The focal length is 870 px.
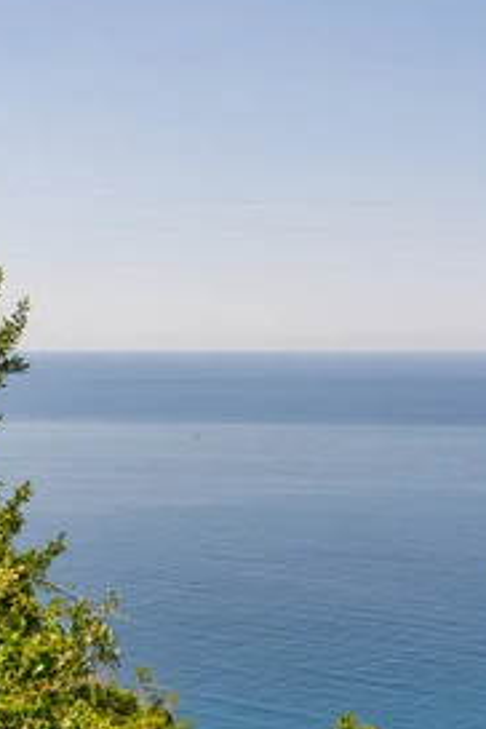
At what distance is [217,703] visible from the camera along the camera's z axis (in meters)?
45.3

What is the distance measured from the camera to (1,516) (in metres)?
13.3

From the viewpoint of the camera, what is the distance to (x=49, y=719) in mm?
5839

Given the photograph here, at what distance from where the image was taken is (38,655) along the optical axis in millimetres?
5970

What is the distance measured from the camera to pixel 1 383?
14.0m

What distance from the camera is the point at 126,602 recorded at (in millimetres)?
60346

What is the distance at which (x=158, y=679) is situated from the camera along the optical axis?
4826cm

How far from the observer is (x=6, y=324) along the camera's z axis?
13.8m
